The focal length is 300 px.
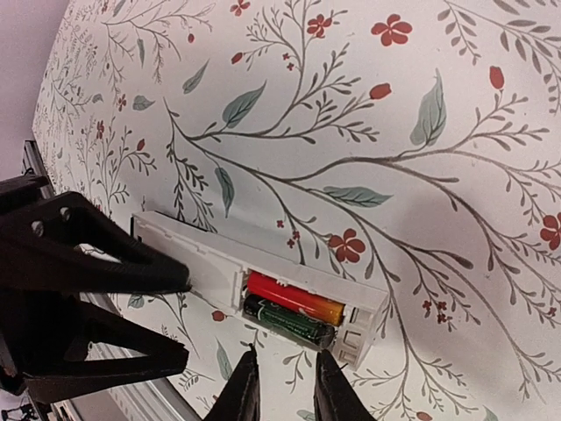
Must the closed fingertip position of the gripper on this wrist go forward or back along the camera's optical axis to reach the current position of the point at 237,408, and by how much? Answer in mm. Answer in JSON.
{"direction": "back", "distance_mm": 32}

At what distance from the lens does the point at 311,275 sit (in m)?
0.123

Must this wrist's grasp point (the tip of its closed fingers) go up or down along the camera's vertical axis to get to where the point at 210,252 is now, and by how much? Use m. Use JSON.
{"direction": "up", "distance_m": 0.032}

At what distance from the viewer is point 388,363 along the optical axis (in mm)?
116

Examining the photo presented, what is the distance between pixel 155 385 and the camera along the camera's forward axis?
8.66 inches

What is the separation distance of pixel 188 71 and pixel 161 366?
169 millimetres

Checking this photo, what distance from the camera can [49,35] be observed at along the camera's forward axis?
37.4 centimetres

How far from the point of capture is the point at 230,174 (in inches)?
6.13

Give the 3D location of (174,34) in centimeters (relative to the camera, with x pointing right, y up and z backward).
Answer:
(-7.6, 12.3, -17.9)

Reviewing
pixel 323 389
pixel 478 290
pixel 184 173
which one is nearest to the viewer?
pixel 323 389

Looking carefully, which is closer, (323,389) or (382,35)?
(323,389)

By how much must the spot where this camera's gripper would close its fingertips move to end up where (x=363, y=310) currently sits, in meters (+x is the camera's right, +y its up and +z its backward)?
(0.029, 0.014, -0.011)

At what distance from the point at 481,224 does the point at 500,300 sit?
32 millimetres

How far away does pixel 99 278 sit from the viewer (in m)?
0.093

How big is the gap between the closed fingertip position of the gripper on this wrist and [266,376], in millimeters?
74

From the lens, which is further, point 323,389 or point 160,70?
point 160,70

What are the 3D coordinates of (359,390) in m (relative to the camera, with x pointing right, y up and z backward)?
(0.038, -0.088, -0.123)

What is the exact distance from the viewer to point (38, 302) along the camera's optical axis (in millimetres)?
105

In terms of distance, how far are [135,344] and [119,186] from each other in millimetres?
138

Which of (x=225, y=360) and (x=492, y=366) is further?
(x=225, y=360)

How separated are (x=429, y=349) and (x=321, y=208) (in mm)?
79

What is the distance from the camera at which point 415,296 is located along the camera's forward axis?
110mm

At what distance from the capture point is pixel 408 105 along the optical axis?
0.107m

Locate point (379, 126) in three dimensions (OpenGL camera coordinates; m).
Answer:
(0.039, 0.033, -0.114)

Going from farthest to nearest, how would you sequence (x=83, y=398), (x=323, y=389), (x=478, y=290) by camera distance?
(x=83, y=398) → (x=478, y=290) → (x=323, y=389)

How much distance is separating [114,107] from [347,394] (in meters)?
0.265
